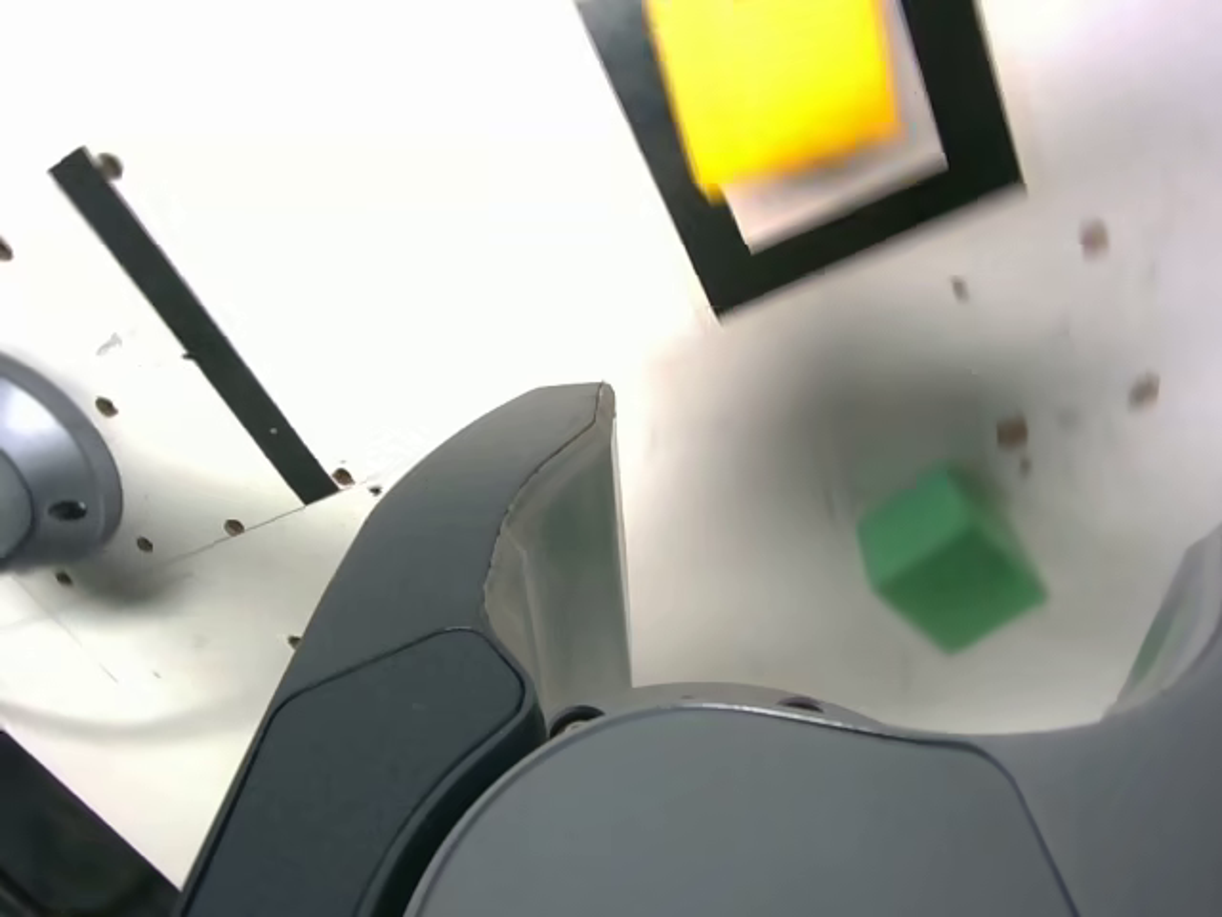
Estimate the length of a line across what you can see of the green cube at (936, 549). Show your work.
Physical size ≈ 5.4 cm
Opposite edges: (901, 493), (988, 632)
Apparent size = √((988 - 901)² + (632 - 493)²) = 164 px
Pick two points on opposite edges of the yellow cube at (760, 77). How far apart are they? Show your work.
Physical size ≈ 4.2 cm
Opposite edges: (670, 103), (887, 43)
Apparent size = √((887 - 670)² + (103 - 43)²) = 225 px
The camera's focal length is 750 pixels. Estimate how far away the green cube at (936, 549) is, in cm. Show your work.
Distance from the camera = focal length · physical size / apparent size = 750 · 5.4 / 164 = 24.7 cm
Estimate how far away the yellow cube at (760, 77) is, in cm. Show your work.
Distance from the camera = focal length · physical size / apparent size = 750 · 4.2 / 225 = 14.0 cm
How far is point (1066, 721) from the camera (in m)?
0.307
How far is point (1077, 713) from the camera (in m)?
0.305
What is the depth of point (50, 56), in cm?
24.2
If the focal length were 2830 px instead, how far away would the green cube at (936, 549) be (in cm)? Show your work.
Distance from the camera = focal length · physical size / apparent size = 2830 · 5.4 / 164 = 93.2 cm
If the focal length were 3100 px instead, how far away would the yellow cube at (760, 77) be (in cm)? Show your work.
Distance from the camera = focal length · physical size / apparent size = 3100 · 4.2 / 225 = 57.9 cm
